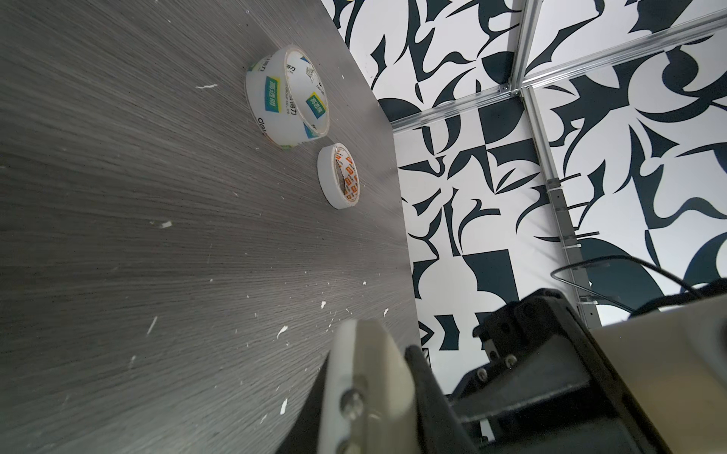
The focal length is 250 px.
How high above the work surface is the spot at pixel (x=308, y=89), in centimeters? 3.1
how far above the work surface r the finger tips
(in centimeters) 14.0
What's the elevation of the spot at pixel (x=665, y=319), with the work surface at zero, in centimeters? 26.1
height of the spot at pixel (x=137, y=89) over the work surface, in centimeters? 0.0
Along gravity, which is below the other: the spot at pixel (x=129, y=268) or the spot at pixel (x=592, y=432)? spot at pixel (x=129, y=268)
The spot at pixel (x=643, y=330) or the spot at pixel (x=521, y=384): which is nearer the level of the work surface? spot at pixel (x=521, y=384)
